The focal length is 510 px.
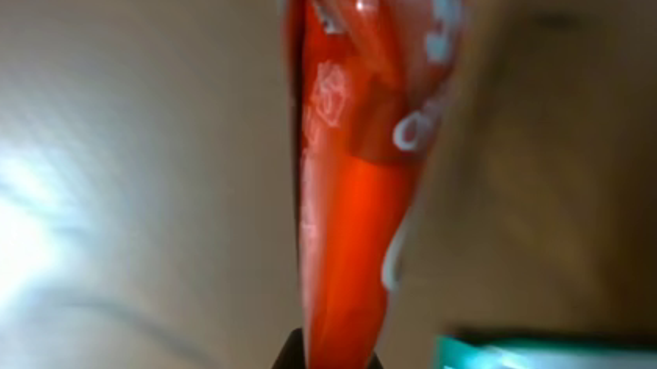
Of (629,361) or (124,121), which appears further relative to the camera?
(629,361)

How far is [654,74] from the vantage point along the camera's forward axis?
28.5cm

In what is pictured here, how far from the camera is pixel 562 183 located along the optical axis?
0.935 feet

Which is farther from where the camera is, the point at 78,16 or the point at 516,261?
the point at 516,261

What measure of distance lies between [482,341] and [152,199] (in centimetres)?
19.8

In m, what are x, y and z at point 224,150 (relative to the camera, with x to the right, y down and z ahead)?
(-0.053, -0.017, 0.260)

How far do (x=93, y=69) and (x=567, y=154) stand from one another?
10.03 inches

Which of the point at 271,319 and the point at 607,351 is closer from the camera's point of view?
the point at 271,319

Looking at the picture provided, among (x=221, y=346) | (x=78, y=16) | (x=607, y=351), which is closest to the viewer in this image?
(x=78, y=16)

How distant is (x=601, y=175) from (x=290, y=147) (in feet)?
0.579

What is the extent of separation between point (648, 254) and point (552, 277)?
0.061 m

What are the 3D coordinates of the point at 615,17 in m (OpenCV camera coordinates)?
(0.157, -0.091, 0.278)

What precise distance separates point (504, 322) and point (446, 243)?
59 millimetres

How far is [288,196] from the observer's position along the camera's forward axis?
10.52 inches

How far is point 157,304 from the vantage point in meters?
0.264

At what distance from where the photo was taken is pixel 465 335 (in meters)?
0.287

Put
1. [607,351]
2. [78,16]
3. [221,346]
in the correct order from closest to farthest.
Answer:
[78,16] < [221,346] < [607,351]

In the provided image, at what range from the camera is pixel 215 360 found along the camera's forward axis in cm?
27.1

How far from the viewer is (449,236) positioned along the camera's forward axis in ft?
0.919

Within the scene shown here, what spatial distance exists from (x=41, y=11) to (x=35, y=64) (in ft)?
0.084

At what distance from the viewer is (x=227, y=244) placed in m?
0.265

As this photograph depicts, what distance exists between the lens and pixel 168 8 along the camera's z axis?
0.249 m

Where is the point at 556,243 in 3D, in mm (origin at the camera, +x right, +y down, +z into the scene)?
(129, 33, 289)
